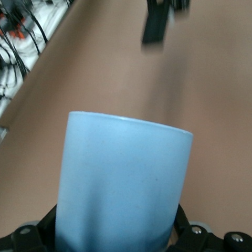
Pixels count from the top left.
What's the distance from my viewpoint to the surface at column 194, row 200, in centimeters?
That's 46.6 cm.
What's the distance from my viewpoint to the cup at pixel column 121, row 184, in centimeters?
That's 9.0 cm.
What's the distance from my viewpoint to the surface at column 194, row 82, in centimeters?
That's 64.3 cm.
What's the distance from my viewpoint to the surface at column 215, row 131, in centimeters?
That's 55.5 cm.
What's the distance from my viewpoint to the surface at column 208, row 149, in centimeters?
That's 53.0 cm.
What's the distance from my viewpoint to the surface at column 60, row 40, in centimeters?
That's 71.8 cm.
